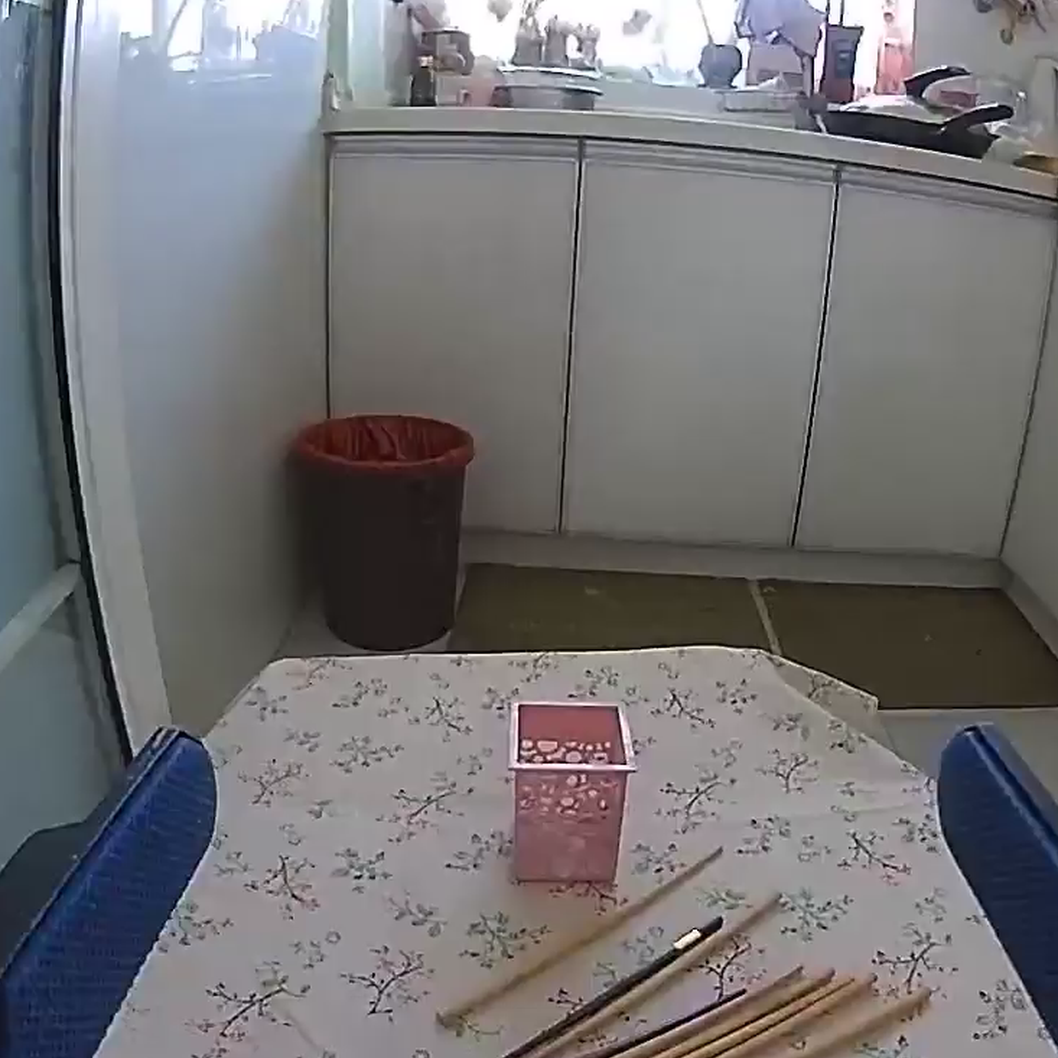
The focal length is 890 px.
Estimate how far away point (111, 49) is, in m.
0.47
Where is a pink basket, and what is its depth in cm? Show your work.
Location: (586, 729)
Opposite edges: (514, 792), (625, 792)
Span in the image = 625 - 514 = 111 px
Real span: about 6.8 cm
Depth = focal length * real span / span in the image = 890 * 6.8 / 111 = 54.5 cm
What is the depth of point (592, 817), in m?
0.53
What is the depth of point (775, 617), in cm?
144.7
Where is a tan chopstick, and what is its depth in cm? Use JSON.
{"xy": [586, 937], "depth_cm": 50.3}
